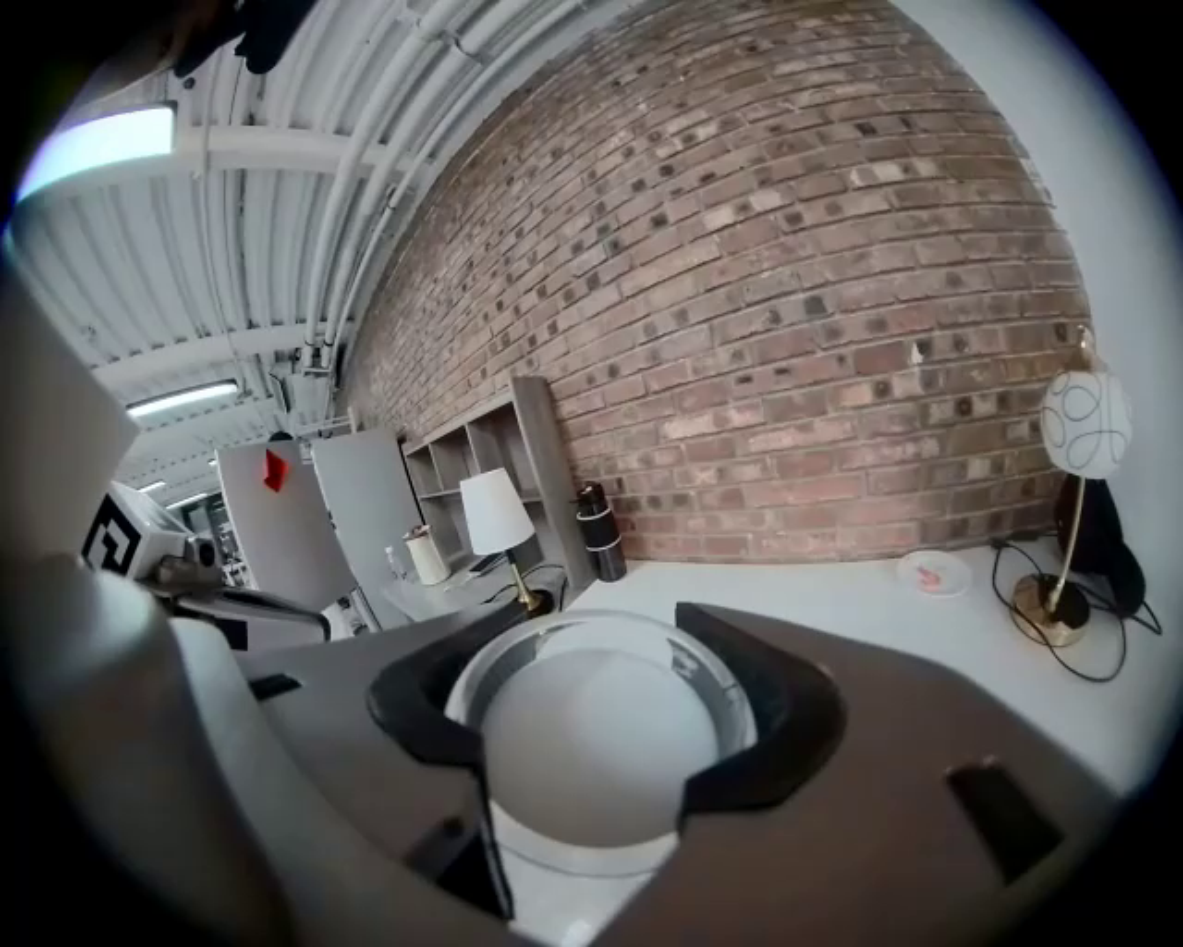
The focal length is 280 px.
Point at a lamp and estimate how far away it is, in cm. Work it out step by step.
Location: (500, 524)
Opposite edges: (474, 550), (527, 539)
Size in the image = √((527 − 474)² + (550 − 539)²) = 54 px
Actual size ≈ 12.5 cm
Distance = focal length × actual size ÷ size in the image = 280 × 12.5 ÷ 54 = 64.8 cm
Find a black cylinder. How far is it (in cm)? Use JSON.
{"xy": [597, 524], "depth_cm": 67.5}
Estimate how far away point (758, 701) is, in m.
0.060
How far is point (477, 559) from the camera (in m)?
1.164
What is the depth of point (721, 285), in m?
0.475
